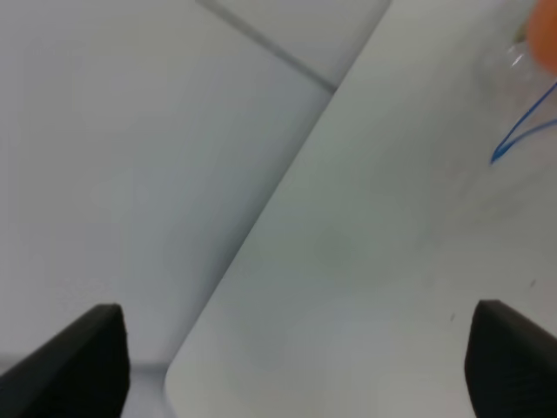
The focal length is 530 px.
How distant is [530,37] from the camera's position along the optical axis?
0.443m

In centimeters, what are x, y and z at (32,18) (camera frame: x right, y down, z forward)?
(-23.0, -17.8, 48.9)

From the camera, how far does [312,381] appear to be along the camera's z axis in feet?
1.783

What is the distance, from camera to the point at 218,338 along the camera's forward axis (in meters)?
0.683

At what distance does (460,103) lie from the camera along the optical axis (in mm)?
497

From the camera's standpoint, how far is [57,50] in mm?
511

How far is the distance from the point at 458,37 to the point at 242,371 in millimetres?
434

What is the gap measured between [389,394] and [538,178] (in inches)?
8.82

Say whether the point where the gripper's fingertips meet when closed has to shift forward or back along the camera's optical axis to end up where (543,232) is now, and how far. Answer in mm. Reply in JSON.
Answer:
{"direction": "forward", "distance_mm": 289}

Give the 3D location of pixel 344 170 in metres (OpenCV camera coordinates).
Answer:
(0.068, -0.047, 0.587)

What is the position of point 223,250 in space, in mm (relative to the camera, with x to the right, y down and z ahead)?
(-82, 52, 720)

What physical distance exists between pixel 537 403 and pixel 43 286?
0.632 m

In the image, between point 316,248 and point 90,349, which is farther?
point 316,248

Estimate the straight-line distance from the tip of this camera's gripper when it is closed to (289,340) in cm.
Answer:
47.3

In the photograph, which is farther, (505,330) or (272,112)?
(272,112)

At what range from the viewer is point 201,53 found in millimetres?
574

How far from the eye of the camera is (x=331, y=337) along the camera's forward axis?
541 mm

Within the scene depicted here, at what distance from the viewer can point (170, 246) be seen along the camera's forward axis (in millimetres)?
677

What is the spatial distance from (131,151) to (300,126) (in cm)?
21.6

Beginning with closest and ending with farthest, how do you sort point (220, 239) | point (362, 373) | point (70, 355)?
point (70, 355)
point (362, 373)
point (220, 239)

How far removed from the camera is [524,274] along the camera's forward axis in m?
0.415

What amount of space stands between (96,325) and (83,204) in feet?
1.731

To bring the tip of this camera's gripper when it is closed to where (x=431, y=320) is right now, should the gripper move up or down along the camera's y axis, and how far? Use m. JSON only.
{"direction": "down", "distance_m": 0.065}

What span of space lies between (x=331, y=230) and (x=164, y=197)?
20.9cm

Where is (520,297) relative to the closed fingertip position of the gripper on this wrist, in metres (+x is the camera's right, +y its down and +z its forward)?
(0.181, 0.036, 0.289)

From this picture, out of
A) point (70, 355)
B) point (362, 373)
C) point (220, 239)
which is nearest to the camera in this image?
point (70, 355)
